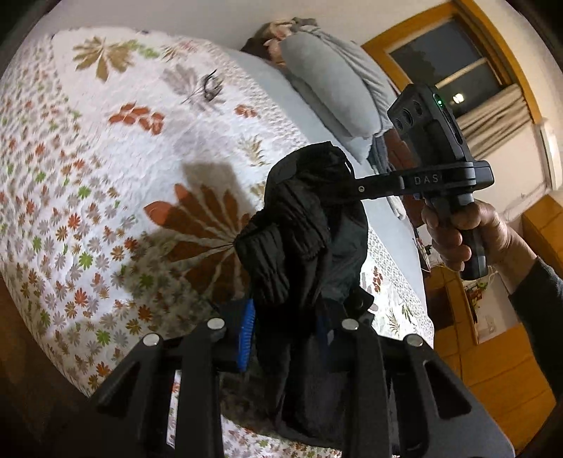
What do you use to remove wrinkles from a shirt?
an iron
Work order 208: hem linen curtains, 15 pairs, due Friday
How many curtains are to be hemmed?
15 pairs
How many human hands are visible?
one
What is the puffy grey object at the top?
pillow
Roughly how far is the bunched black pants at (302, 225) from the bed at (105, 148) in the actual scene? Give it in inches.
8.8
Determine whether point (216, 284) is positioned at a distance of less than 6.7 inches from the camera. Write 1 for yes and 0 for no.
0
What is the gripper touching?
black fabric
